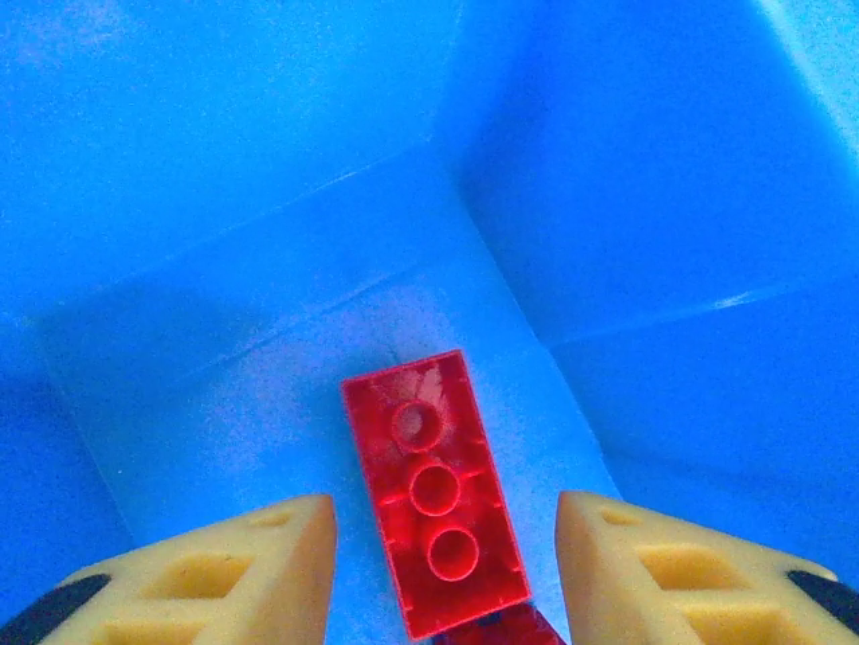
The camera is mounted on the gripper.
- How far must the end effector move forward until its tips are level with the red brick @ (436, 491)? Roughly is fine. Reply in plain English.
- The red brick @ (436, 491): 3 cm.
